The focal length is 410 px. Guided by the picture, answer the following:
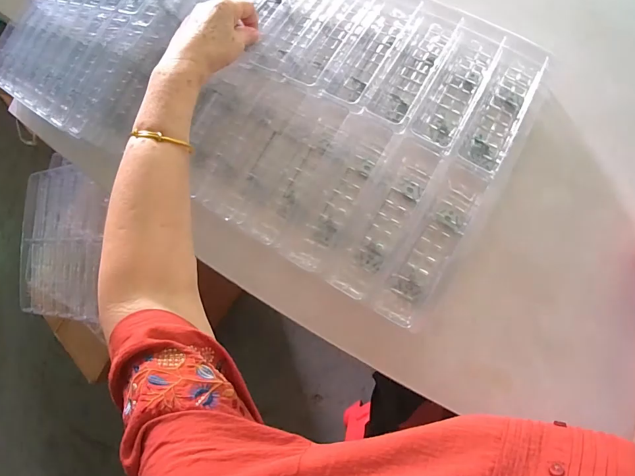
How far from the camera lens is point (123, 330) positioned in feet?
0.915

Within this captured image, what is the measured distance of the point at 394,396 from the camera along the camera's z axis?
1.832 ft

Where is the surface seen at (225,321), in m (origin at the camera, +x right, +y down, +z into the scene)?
(-0.281, 0.253, 1.196)

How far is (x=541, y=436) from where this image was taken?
26.1 cm

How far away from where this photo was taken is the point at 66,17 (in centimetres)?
47.5

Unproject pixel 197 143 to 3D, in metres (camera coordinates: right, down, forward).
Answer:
(-0.148, -0.115, 0.468)

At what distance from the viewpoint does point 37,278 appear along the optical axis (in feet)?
2.574

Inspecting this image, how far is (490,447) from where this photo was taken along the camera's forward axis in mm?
256

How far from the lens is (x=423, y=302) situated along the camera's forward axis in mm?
407

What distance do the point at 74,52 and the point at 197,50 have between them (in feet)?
0.916

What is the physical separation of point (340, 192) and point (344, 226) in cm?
3.7

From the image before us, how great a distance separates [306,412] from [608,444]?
3.310ft

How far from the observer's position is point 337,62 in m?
0.438

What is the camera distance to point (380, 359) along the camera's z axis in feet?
1.347

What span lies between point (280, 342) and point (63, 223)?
67.8cm

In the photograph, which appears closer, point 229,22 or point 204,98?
point 229,22

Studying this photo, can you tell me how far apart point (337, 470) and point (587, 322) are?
0.326 m

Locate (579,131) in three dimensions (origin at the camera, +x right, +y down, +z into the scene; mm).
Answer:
(305, -125, 390)

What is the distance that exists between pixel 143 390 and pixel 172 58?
0.292m
